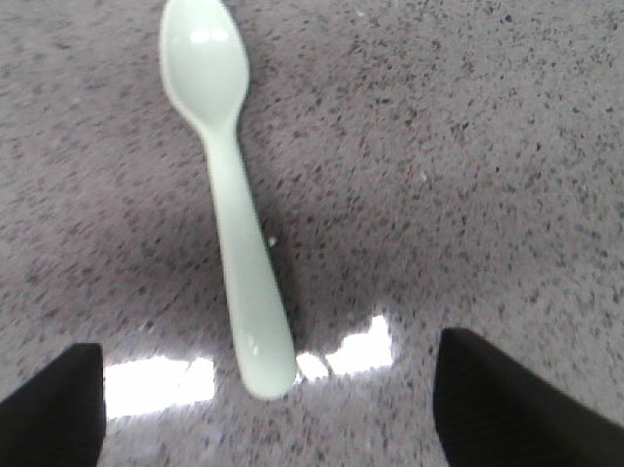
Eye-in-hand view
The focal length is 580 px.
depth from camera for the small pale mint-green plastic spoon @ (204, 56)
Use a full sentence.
From the lens, the small pale mint-green plastic spoon @ (204, 56) is about 22.0 cm away.
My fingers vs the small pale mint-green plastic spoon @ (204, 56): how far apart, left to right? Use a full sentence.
Measured left/right from the fingertips, the small pale mint-green plastic spoon @ (204, 56) sits 2.2 cm left.
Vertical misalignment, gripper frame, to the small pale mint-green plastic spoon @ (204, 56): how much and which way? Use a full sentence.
Looking through the wrist camera, the vertical separation between the gripper's forward line and the small pale mint-green plastic spoon @ (204, 56) is 5.1 cm up.
